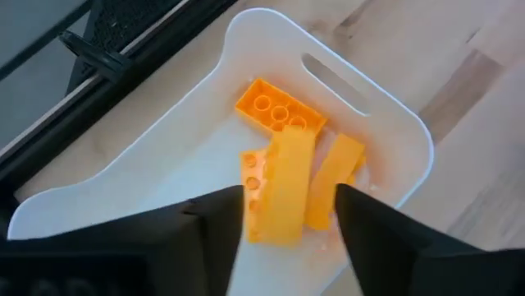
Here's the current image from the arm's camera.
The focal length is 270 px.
From the camera's view, the hand is located, with respect to the white bin at (394, 135), on the left.
Left/right direction to push the white bin at (394, 135) to the orange blocks at (286, 164): left.
